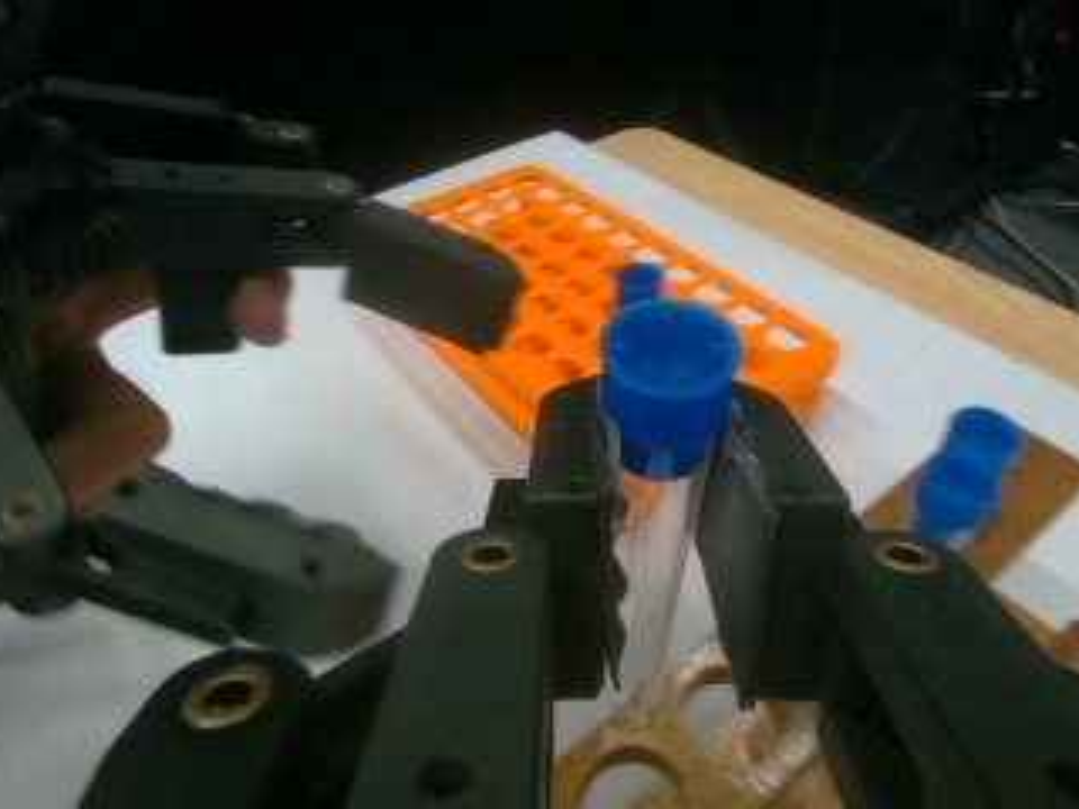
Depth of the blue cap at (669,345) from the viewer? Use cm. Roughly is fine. 8
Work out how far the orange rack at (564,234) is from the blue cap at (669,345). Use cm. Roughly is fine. 33
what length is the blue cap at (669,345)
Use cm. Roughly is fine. 2
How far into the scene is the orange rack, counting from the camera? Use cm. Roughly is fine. 40
